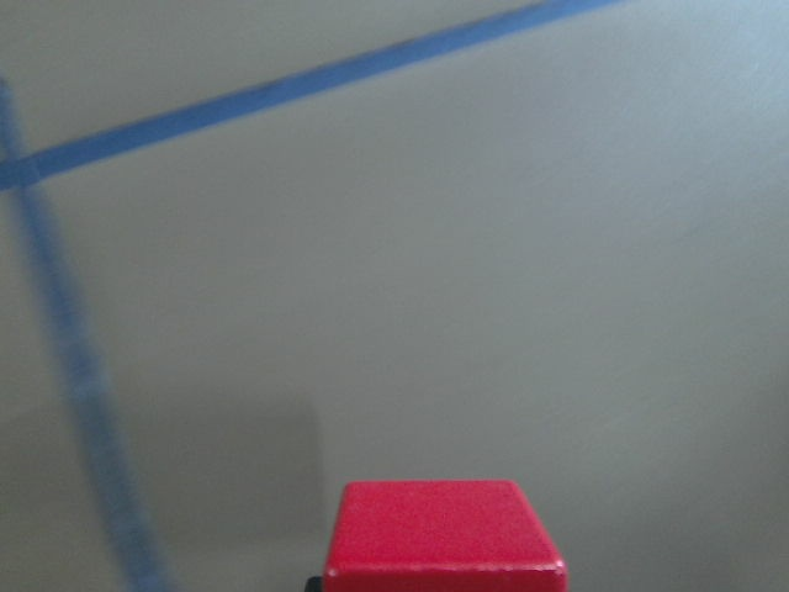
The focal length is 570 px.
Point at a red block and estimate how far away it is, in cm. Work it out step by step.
Location: (407, 535)
Edges: (333, 536), (547, 536)
Size in pixels = 547 − 333 = 214 px
True size ≈ 5.0 cm
Distance from the camera = focal length × true size ÷ size in pixels = 570 × 5.0 ÷ 214 = 13.3 cm
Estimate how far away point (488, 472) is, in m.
0.238
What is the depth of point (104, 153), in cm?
21.6
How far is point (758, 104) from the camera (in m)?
0.277
